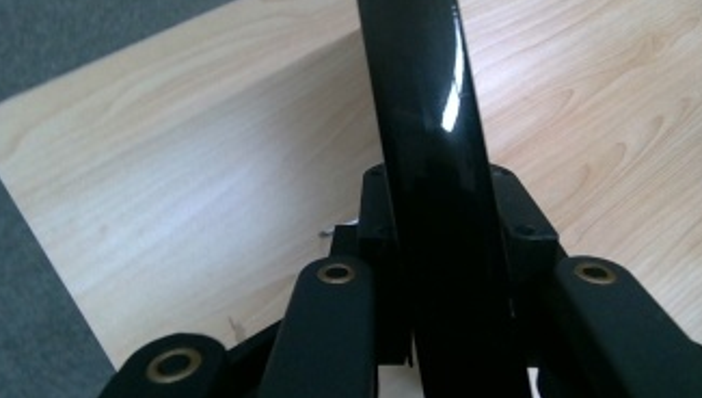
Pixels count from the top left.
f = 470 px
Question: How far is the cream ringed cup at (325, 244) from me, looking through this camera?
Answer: I don't see any cream ringed cup in this image.

Question: Is the glossy black strip at (424, 98) out past 11 centimetres from the camera?
Answer: No

